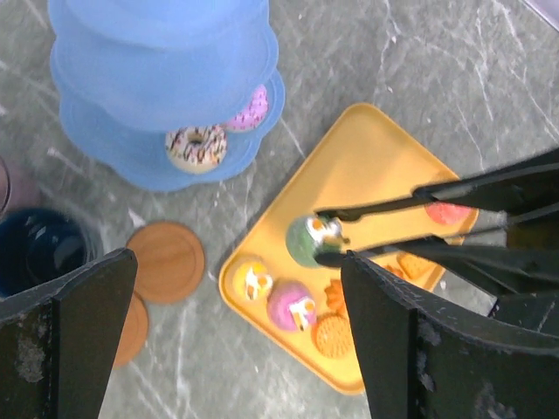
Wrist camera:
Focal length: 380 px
What's the distance from my viewpoint to the surface at (245, 289)? Report lengths in millimetres. No need to be exact.
400 mm
Please tell me the depth of the surface at (176, 392) as seen from the camera. Report lengths in millimetres. No need to be exact.
403 mm
Pick the nearer of the surface at (224, 155) and the surface at (358, 329).
the surface at (358, 329)
